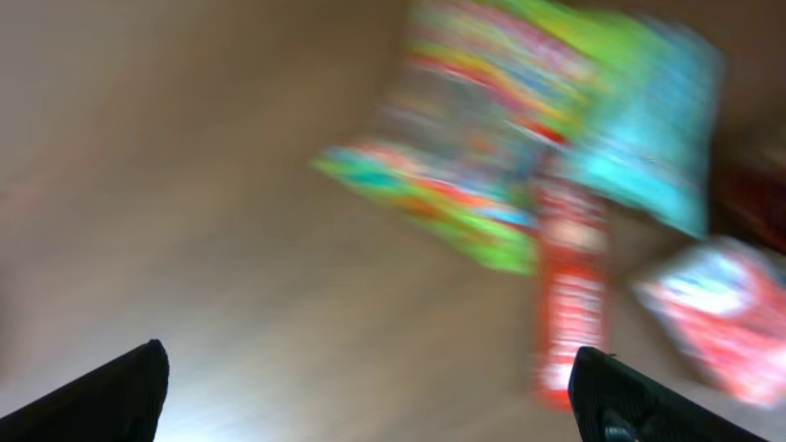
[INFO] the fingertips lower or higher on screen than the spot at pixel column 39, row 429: higher
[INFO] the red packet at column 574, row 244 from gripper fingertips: 198 millimetres
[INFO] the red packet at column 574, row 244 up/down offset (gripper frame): 51 millimetres down
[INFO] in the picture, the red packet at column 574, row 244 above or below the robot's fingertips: above
